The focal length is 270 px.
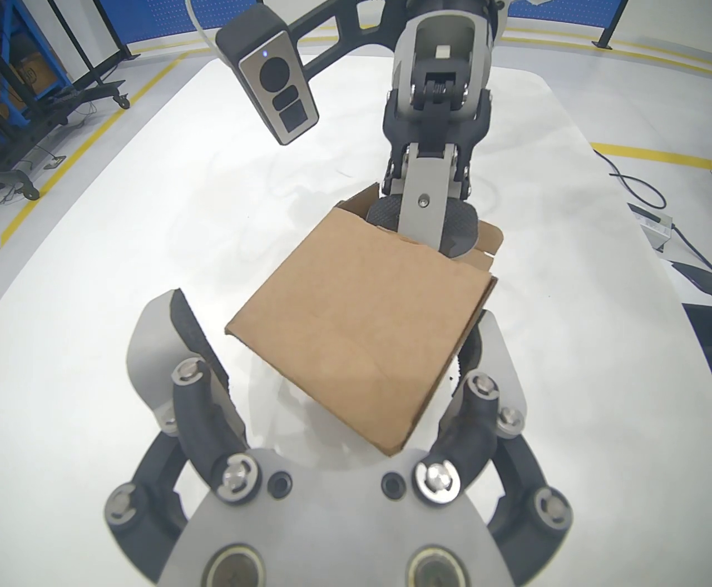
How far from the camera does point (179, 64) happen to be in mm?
2201

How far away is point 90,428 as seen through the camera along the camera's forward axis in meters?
0.161

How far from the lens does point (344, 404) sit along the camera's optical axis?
3.65 inches

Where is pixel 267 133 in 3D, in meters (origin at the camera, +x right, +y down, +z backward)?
(-0.093, -0.209, -0.331)

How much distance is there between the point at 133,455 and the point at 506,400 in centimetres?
20.3

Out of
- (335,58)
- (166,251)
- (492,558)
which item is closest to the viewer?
(492,558)

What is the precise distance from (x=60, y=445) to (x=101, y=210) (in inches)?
9.10

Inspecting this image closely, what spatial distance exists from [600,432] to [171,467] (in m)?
0.228

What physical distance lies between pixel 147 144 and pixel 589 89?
260.3 centimetres

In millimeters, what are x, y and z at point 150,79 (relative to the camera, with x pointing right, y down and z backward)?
(-1602, -1850, -2080)

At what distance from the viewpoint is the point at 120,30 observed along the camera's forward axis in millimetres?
2285

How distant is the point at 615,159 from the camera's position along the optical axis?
4.060 ft

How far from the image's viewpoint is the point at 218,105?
375mm

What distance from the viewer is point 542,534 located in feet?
0.181

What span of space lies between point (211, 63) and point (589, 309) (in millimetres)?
679

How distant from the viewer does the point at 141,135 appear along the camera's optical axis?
13.44 inches

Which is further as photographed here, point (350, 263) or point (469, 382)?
point (350, 263)

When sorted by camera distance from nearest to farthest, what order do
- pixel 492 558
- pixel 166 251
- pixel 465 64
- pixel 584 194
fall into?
pixel 492 558 < pixel 465 64 < pixel 166 251 < pixel 584 194

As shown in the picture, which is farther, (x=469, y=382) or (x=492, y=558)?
(x=469, y=382)

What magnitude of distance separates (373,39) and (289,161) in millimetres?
159

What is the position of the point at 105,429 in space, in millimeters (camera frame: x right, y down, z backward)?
(-151, 84, -161)

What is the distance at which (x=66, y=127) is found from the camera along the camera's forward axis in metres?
1.785

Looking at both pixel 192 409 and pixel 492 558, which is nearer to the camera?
pixel 492 558
